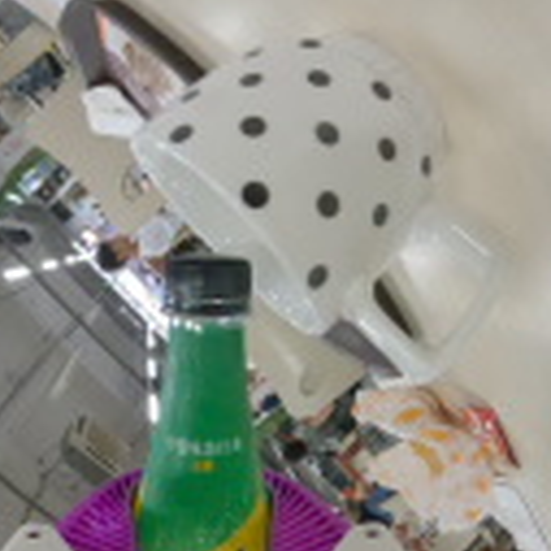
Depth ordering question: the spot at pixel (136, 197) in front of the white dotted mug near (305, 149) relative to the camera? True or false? False.
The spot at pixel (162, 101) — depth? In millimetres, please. 283 mm.
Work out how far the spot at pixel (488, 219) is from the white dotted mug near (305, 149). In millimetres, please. 83 mm.
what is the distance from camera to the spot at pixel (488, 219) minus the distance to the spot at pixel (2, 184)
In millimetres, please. -5037 mm.
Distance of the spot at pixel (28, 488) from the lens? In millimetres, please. 2965 mm.
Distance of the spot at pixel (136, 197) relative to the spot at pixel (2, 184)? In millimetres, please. 6495 mm.
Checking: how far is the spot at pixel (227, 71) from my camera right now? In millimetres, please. 104 mm.
